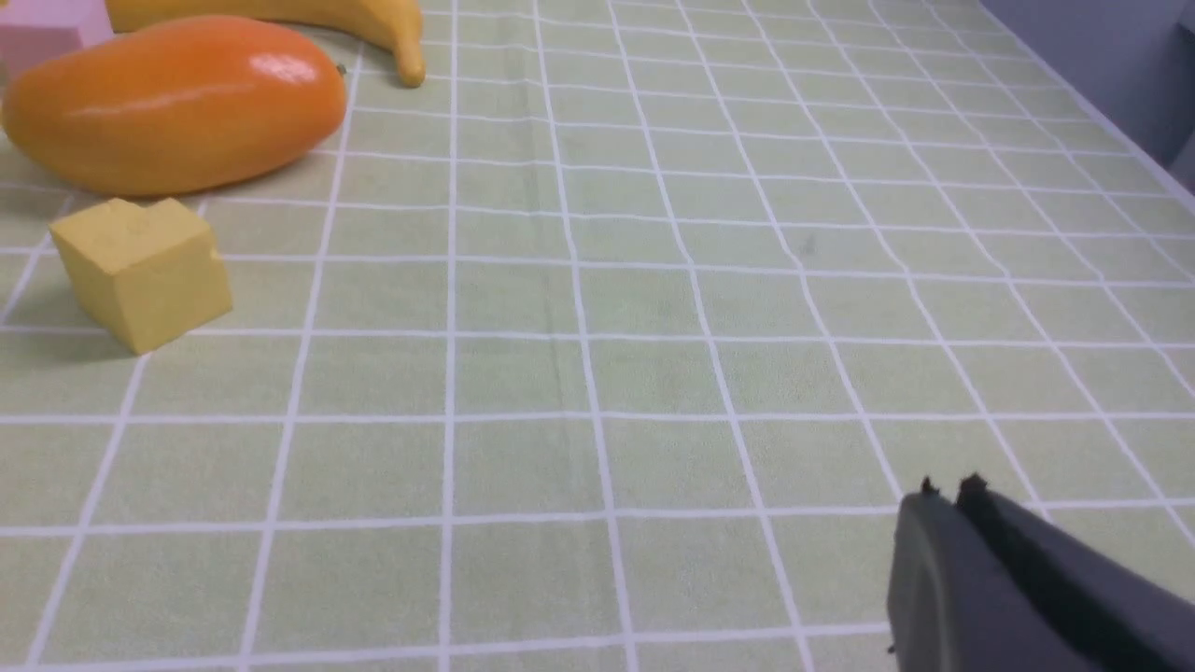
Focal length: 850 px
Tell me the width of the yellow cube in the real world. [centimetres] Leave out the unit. 5
